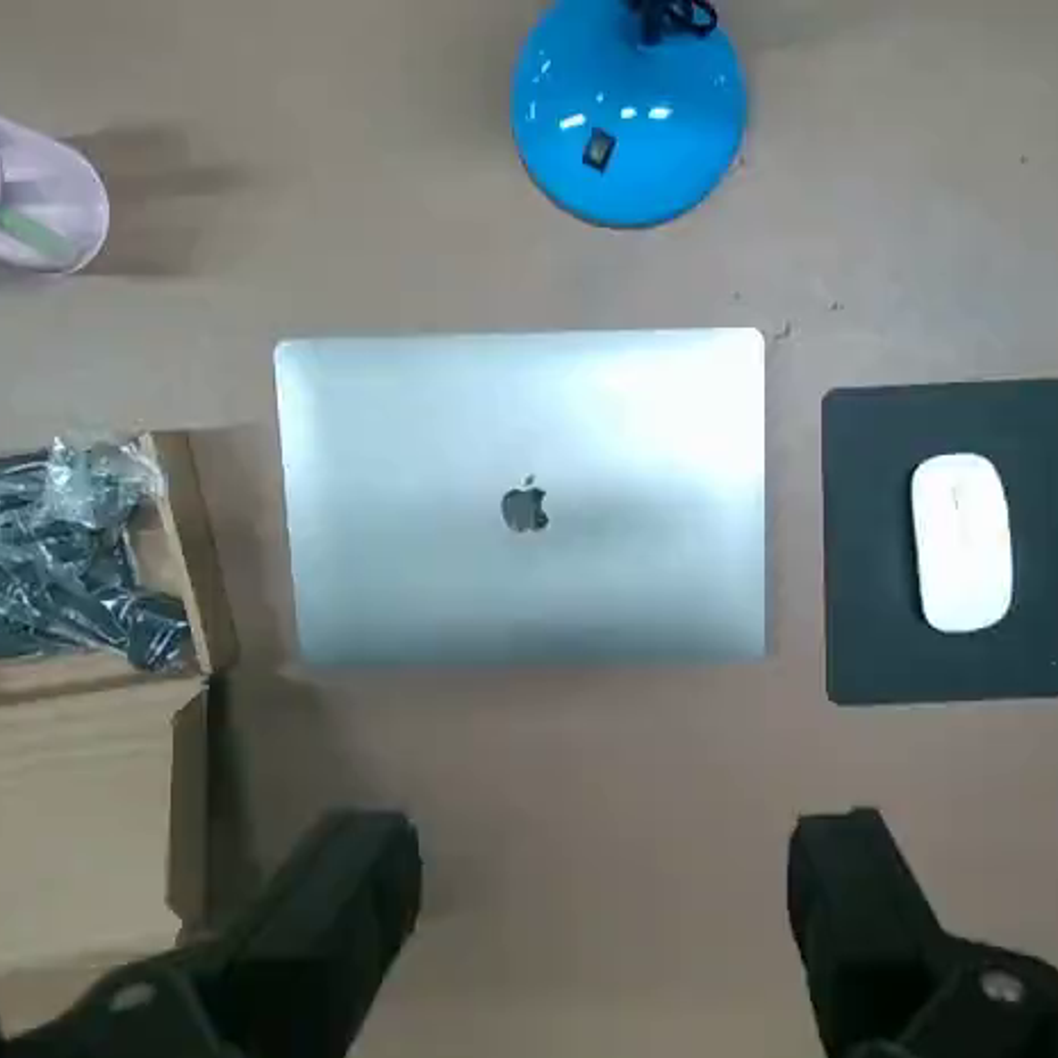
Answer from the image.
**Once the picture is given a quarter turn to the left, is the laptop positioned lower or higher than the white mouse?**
lower

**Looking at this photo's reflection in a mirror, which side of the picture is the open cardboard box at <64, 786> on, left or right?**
right

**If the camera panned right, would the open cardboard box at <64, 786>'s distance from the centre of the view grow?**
yes

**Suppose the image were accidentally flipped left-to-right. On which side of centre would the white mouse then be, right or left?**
left

